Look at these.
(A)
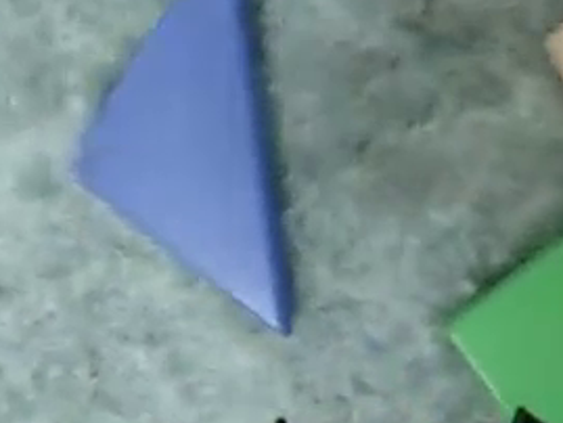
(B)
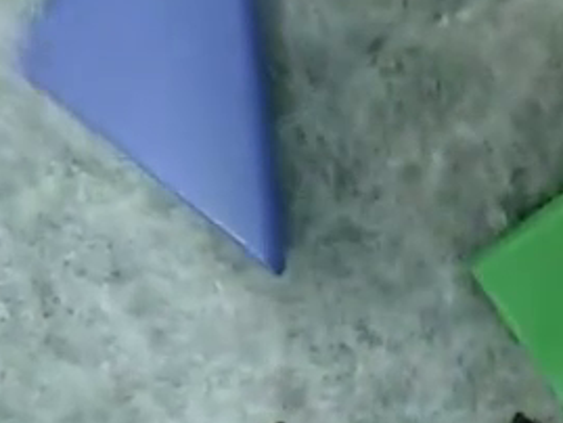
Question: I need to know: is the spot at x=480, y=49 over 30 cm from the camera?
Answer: no

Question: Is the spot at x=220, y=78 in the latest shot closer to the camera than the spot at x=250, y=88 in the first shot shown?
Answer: yes

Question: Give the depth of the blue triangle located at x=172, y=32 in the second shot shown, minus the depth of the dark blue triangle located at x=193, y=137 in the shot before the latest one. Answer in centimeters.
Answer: -2.8 cm

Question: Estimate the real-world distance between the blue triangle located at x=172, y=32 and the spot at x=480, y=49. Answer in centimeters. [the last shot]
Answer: 4.4 cm

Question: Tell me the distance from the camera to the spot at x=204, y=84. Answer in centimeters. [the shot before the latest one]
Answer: 16.3 cm

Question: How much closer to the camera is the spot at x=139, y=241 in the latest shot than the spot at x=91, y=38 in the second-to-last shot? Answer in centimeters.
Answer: 2.3 cm

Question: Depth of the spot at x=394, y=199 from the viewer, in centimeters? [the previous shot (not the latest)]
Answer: 17.1 cm

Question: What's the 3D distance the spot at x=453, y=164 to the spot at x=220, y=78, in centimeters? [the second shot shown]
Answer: 3.7 cm

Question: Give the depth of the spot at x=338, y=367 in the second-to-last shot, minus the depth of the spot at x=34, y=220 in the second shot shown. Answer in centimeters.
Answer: 2.3 cm

